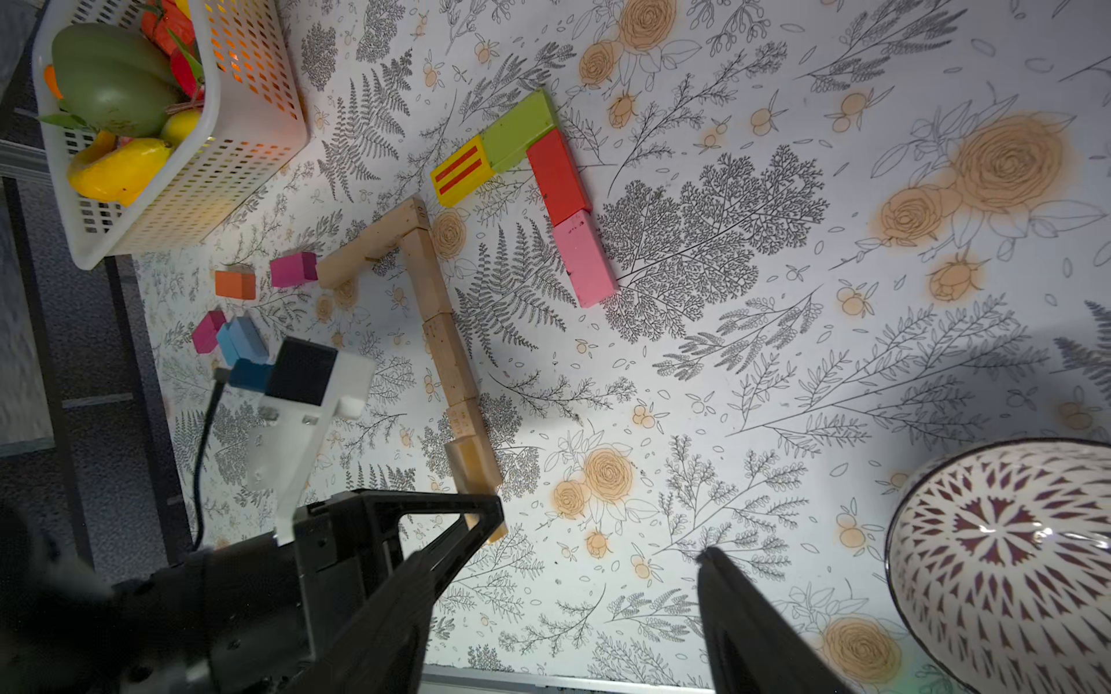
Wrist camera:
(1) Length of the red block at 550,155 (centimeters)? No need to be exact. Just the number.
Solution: 6
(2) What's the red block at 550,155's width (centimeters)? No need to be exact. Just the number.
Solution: 3
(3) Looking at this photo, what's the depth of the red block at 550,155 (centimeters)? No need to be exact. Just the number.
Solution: 29
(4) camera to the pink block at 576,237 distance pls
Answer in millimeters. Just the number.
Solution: 284
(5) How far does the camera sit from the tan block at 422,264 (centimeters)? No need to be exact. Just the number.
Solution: 35
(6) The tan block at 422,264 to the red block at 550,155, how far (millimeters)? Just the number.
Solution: 144
